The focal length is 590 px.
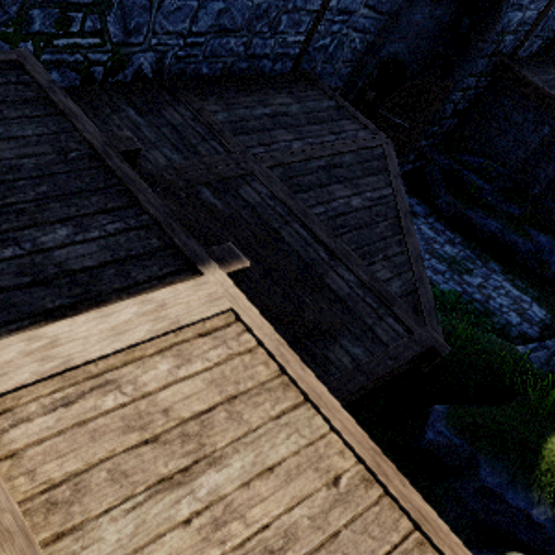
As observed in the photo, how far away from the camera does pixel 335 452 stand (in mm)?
3460

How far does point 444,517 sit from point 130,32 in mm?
8351

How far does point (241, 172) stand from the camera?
9.20 metres

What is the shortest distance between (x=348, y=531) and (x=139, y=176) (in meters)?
3.23

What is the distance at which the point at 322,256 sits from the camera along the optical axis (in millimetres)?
8602

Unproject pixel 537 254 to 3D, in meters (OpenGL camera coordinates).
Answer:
(7.29, 0.51, -19.31)

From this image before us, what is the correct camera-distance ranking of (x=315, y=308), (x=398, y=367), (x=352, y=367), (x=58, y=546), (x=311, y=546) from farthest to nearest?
(x=398, y=367) > (x=352, y=367) > (x=315, y=308) > (x=311, y=546) > (x=58, y=546)

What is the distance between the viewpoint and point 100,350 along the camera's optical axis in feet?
10.4

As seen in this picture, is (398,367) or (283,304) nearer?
(283,304)

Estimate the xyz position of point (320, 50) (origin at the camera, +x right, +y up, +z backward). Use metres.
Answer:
(0.73, 4.53, -13.06)

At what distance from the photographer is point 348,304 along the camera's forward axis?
318 inches

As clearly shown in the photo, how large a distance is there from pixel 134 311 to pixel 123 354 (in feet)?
1.06

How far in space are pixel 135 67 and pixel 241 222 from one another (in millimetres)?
3921

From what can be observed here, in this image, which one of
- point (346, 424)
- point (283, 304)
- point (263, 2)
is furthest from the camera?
point (263, 2)

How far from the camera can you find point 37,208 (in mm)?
3804

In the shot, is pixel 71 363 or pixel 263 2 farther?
pixel 263 2

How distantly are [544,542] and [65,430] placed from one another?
297 inches

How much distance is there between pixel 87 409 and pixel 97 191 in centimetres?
187

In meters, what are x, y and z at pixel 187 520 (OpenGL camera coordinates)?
(-0.44, -1.19, -2.74)

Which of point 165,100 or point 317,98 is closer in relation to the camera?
point 165,100

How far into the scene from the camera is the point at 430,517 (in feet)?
11.1

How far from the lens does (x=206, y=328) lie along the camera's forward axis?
3.71 m

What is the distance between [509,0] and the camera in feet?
55.0
